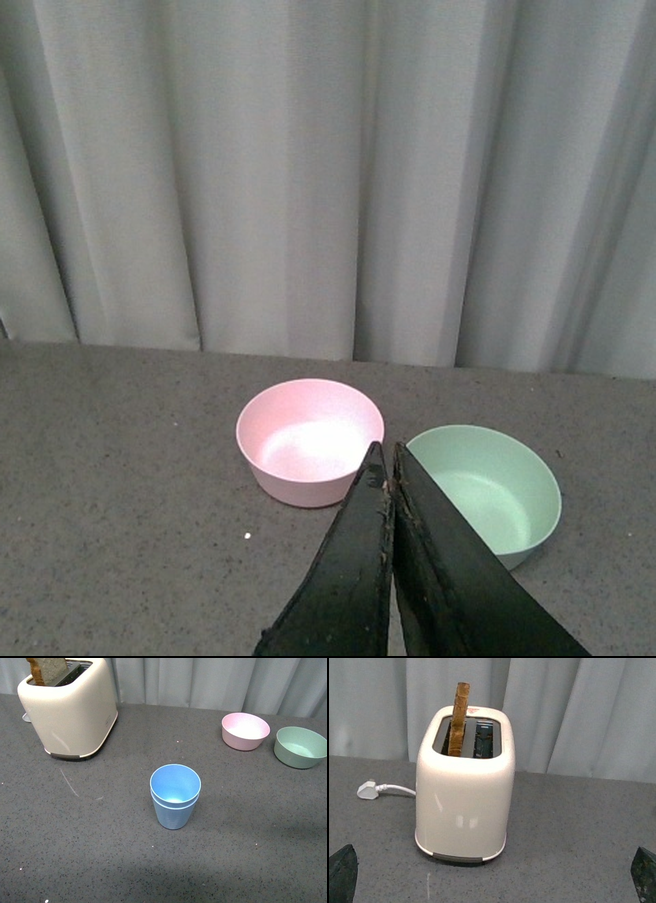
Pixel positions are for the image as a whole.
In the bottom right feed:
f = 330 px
[request] The spot at (571, 830) — depth?
[reply] 57.4 centimetres
[request] Find the distance between the spot at (635, 713) and the camera.
[reply] 67.4 centimetres
[request] Please report the distance between the lens and the spot at (440, 793).
[reply] 41.0 centimetres
[request] Say the depth of the spot at (361, 815).
[reply] 54.7 centimetres
[request] Pick the nearer of the spot at (384, 874) and the spot at (361, 714).
[reply] The spot at (384, 874)
[request] How far from the camera would you say the spot at (493, 874) is?
[reply] 46.7 centimetres
[request] Checking: how far is the spot at (493, 874) from the spot at (571, 830)?
[reply] 17.7 centimetres
